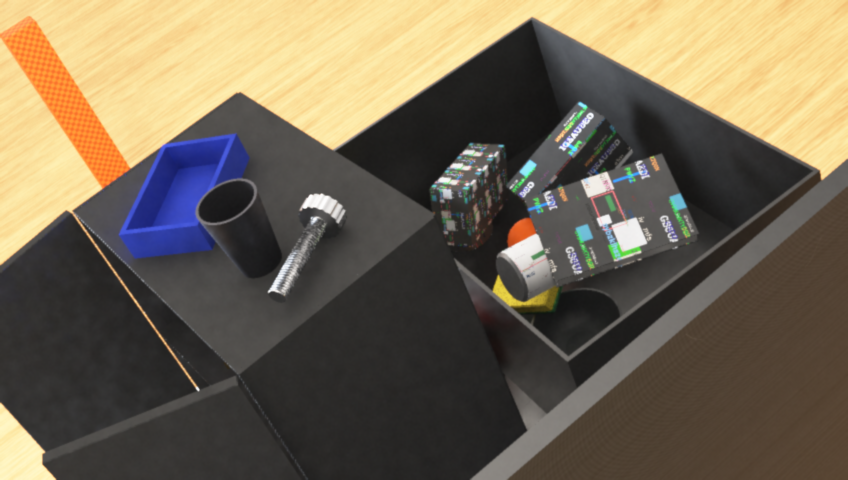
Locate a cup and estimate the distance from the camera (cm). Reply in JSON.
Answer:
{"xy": [242, 231], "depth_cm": 117.9}

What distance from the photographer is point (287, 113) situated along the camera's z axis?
12.712 feet

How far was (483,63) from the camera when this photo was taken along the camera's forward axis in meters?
1.84

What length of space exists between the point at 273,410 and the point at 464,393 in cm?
26.3

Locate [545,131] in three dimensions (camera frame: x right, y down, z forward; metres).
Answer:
(0.206, -0.184, 1.984)

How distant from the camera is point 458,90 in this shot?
1.84 meters

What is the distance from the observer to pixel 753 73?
3.27m

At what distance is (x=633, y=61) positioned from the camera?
3.48 metres

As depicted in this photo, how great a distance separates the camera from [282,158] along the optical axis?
4.503ft

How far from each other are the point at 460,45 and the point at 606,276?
2240mm

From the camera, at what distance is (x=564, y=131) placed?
1703 mm

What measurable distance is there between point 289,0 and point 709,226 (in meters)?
2.99

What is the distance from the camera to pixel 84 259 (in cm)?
146.5

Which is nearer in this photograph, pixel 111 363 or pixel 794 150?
pixel 111 363

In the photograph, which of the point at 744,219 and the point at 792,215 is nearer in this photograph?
the point at 792,215

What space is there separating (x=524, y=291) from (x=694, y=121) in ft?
1.11

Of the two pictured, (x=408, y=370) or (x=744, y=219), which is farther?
(x=744, y=219)

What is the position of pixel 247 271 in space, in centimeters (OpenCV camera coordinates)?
(-18.5, 3.3, 122.6)

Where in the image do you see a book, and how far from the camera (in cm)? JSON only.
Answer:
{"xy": [611, 220], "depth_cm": 154.0}
